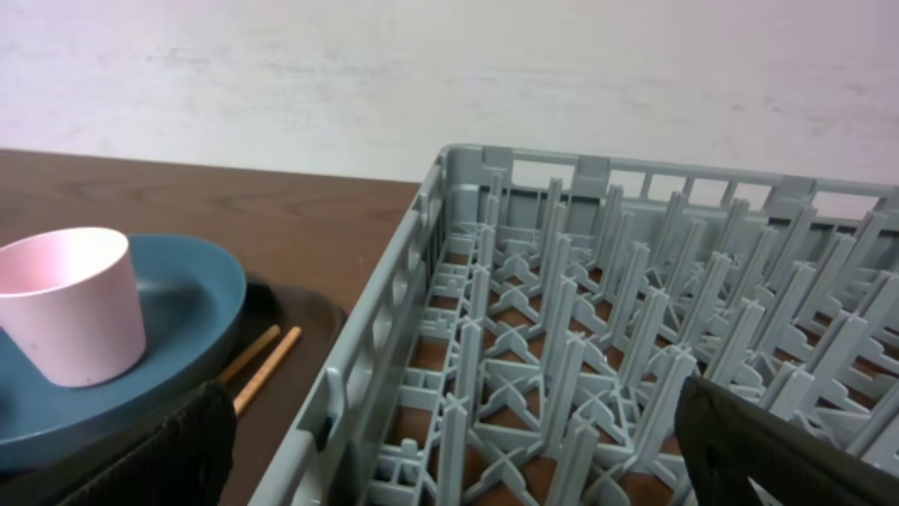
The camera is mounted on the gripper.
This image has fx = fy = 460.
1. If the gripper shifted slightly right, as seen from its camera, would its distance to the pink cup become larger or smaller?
larger
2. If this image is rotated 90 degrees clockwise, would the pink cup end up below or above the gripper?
above
